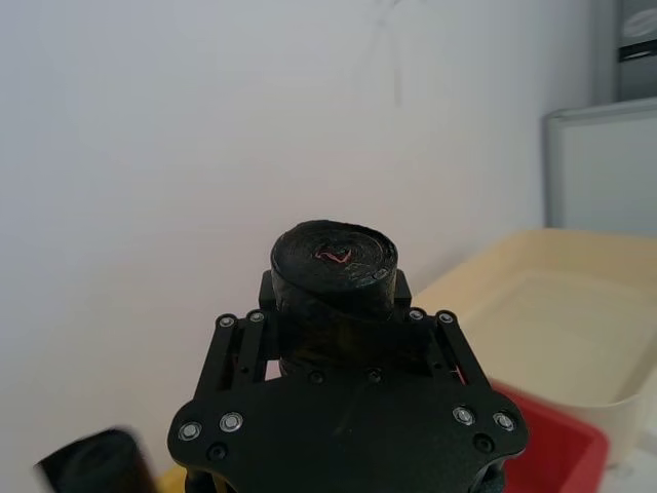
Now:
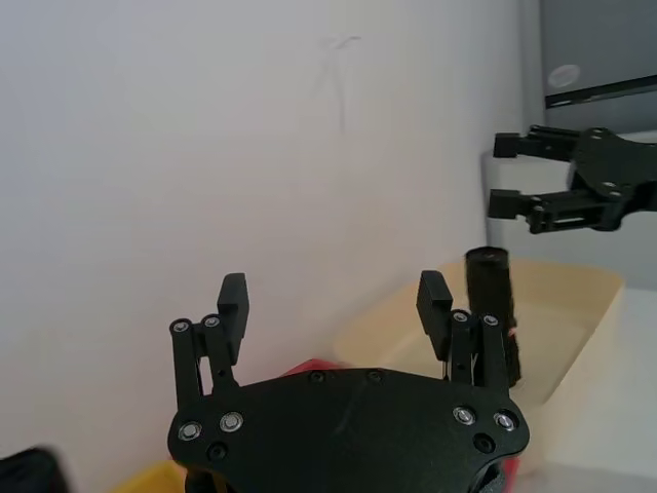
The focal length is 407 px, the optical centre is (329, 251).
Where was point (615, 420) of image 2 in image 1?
out of view
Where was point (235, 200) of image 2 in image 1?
[293, 175]
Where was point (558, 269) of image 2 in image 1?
[635, 243]
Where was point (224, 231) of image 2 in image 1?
[282, 207]
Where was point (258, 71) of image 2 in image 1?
[313, 36]
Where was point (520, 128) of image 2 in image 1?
[586, 87]
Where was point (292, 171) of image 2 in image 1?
[348, 142]
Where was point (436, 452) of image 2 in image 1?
on the gripper
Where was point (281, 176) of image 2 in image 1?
[338, 148]
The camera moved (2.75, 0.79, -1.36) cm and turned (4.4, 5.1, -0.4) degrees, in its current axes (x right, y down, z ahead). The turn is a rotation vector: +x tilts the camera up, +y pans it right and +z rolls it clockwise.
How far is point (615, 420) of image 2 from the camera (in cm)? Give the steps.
Match in image 1: out of view, so can't triangulate
Depth by eye ≈ 39.2 cm
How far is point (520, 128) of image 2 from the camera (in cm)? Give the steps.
Match in image 1: (586, 87)
Lens distortion: small
With the camera's turn undone = (586, 87) rotated by (-4.4, -5.1, 0.4) degrees = (533, 131)
Parallax in x = 533 - 520 = 13 px
Pixels from centre = 533 - 329 = 204 px
Depth = (focal length * move right - pixels from centre * move ahead) / parallax = (407 * 2.75 - 204 * (-1.36)) / 13 = (1119.25 - (-277.44)) / 13 = 1396.69 / 13 = 107.4 cm
